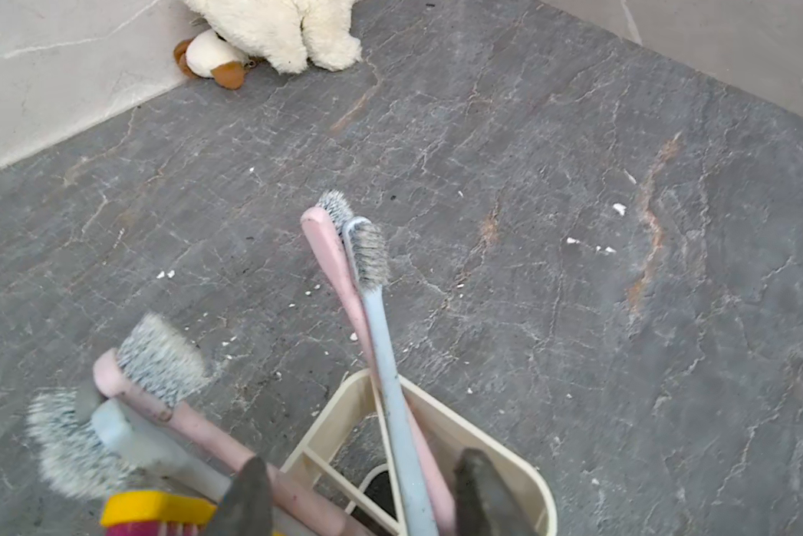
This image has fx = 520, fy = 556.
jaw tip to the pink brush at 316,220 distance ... 3.1 inches
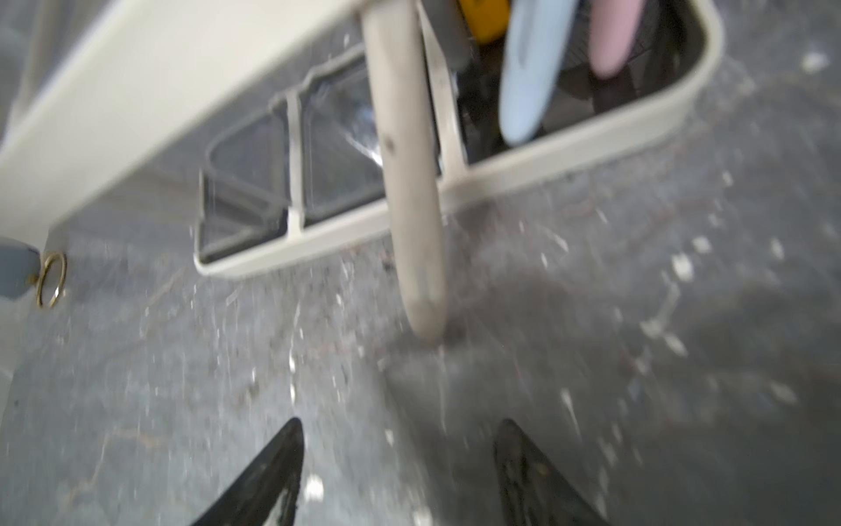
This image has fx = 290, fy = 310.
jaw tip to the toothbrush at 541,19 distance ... 4.5 inches
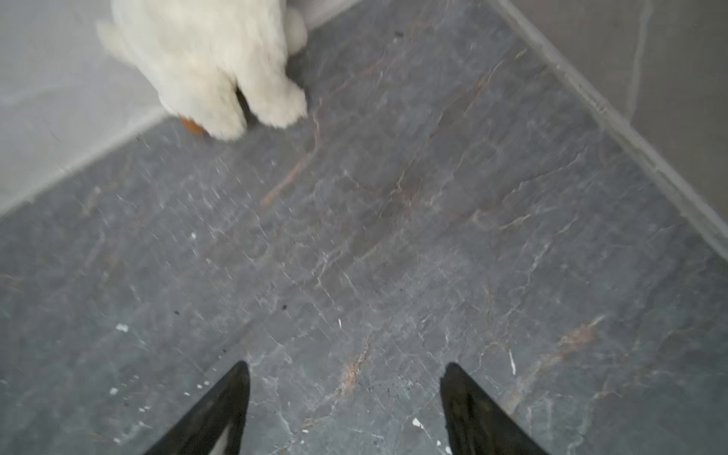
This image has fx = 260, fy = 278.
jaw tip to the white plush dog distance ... 9.3 inches
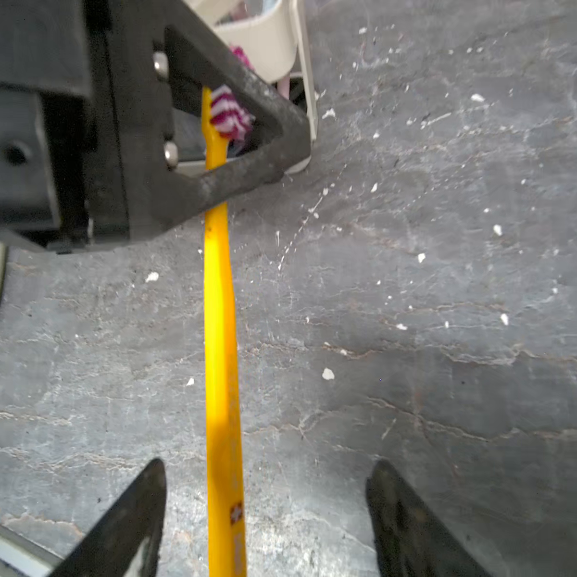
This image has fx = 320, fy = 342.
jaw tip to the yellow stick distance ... 0.9 inches
